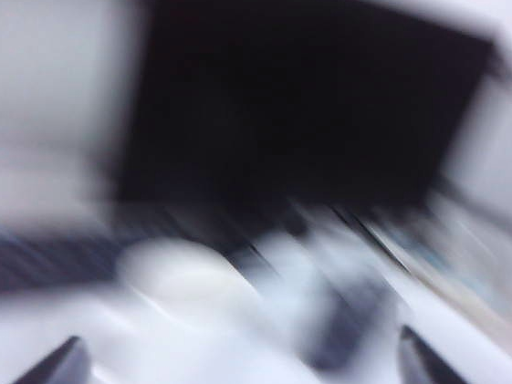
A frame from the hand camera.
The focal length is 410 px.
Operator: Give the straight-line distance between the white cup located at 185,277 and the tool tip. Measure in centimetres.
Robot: 27.0 centimetres
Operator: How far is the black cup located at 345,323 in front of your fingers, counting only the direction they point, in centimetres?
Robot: 24.4 centimetres
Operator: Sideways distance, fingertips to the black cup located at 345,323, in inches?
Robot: 3.0 inches right
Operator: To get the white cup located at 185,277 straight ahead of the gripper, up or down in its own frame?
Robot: down
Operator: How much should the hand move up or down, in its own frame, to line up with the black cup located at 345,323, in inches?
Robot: 10.5 inches down
